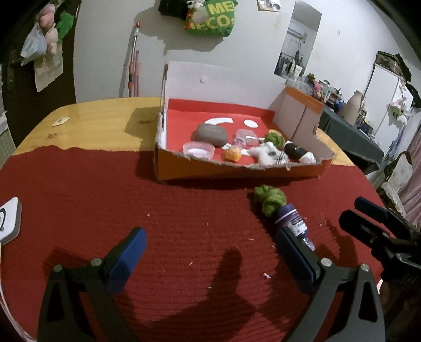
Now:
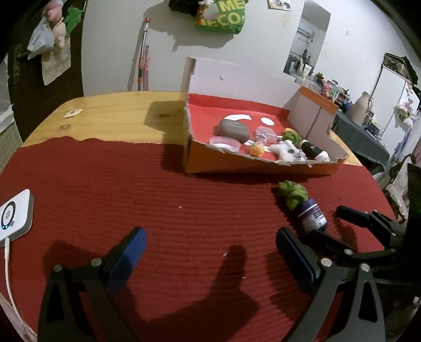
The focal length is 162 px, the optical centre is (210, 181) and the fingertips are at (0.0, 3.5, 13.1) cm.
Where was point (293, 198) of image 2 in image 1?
[268, 203]
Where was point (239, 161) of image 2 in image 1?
[208, 167]
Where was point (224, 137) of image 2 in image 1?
[200, 142]
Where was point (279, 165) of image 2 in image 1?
[252, 169]
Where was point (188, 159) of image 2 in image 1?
[157, 166]
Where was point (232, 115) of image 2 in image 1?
[213, 119]
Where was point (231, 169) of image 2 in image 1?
[202, 175]
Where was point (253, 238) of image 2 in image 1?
[222, 246]
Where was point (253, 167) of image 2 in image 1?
[224, 173]
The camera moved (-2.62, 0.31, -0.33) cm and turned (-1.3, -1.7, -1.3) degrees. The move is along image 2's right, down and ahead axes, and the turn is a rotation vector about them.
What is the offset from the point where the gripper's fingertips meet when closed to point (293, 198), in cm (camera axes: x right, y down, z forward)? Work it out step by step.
Same point in image 1: (268, 203)
Lens distortion: too large to triangulate
Depth ≈ 16.3 cm
Right of the camera ≈ 9.1 cm
Down from the camera ≈ 1.8 cm
Offset = (right, down, depth) - fingertips = (9.1, 1.8, 16.3) - (0.0, 3.5, 13.1) = (9.1, -1.7, 3.2) cm
Would the fingertips close on that exact spot? no
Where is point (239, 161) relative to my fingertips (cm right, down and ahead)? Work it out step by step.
Same point in image 1: (208, 167)
Lens distortion: small
Corrected for the turn = (208, 167) rotated by (1.3, 1.7, 1.3) degrees = (213, 163)
Disparity in x = 213 - 239 = -26 px
Pixels from centre = 213 - 210 = 3 px
Depth = (focal length · move right - pixels from centre · move ahead) / disparity = (162 · (-2.62) - 3 · (-0.33)) / (-26) = (-424.44 - (-0.99)) / (-26) = -423.45 / (-26) = 16.3 cm
Right of the camera = (x - centre x) · depth / focal length = (239 - 210) · 16.3 / 162 = 2.9 cm
Down from the camera = (y - centre y) · depth / focal length = (161 - 181) · 16.3 / 162 = -2.0 cm
Offset = (right, down, depth) - fingertips = (2.9, -2.0, 16.3) - (0.0, 3.5, 13.1) = (2.9, -5.5, 3.2) cm
Would the fingertips close on that exact spot? no
